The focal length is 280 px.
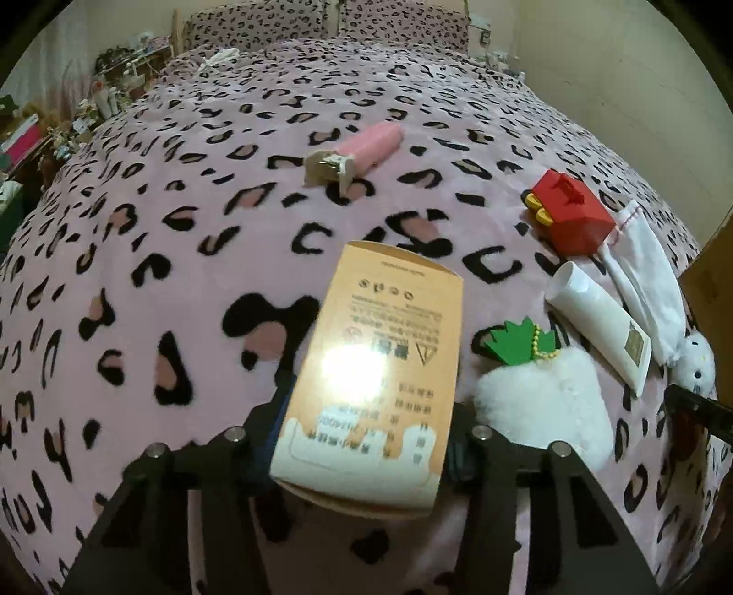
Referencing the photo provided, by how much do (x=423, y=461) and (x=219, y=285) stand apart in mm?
123

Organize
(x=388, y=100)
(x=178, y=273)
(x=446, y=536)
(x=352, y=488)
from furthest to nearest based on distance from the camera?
(x=388, y=100)
(x=178, y=273)
(x=446, y=536)
(x=352, y=488)

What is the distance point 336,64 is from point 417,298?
2.200 ft

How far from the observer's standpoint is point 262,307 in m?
0.127

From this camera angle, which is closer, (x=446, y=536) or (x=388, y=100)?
(x=446, y=536)

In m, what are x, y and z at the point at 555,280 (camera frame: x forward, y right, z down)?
(0.135, 0.116, -0.014)

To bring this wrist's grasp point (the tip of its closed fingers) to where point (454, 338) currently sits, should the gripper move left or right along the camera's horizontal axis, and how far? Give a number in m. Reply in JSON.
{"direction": "right", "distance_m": 0.030}

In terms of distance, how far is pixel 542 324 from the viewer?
0.426 ft

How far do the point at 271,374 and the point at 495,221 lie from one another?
0.164 m

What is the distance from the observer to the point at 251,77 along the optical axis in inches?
17.55

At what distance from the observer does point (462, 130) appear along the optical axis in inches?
10.21

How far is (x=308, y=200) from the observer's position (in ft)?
0.553

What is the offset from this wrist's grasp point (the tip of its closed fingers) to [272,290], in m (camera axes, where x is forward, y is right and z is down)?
(0.001, -0.041, -0.042)

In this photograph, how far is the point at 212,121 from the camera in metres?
0.257

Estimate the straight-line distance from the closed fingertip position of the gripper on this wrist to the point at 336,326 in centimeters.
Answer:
5.8

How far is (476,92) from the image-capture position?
415 millimetres

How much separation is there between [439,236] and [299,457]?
13.7cm

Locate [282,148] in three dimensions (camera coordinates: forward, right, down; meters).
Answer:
(0.207, -0.065, -0.134)

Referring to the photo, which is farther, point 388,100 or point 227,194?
point 388,100

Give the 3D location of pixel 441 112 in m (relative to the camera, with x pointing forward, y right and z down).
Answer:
(0.287, 0.107, -0.247)

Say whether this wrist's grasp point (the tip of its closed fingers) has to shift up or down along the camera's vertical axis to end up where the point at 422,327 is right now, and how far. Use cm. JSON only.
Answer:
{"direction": "up", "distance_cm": 2.8}

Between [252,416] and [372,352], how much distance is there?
0.045 meters

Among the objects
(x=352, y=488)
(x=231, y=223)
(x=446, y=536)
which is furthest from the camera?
(x=231, y=223)

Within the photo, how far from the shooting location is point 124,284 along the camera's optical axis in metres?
0.127

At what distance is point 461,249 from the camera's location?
0.151 m

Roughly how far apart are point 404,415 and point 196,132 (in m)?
0.347

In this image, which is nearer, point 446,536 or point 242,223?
point 446,536
